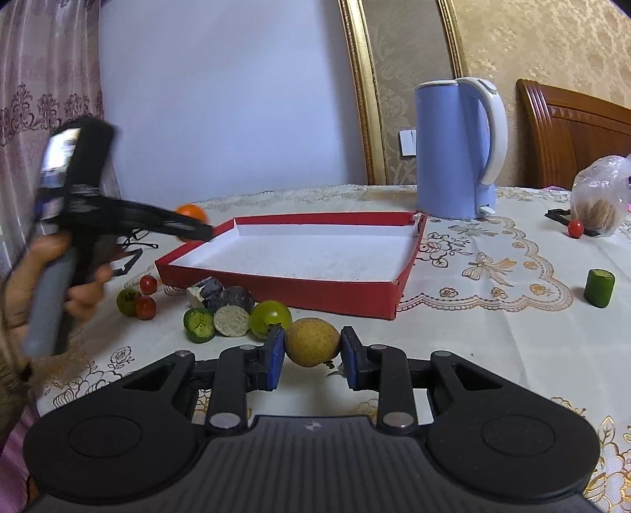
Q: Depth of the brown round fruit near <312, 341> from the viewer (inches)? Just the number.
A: 5.0
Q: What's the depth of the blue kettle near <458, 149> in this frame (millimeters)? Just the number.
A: 404
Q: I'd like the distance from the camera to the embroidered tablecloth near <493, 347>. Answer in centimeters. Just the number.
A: 18.3
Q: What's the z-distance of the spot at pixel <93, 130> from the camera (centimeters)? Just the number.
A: 16.4
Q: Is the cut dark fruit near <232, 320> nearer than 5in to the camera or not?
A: no
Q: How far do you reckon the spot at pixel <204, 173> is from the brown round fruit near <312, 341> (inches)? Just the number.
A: 49.1
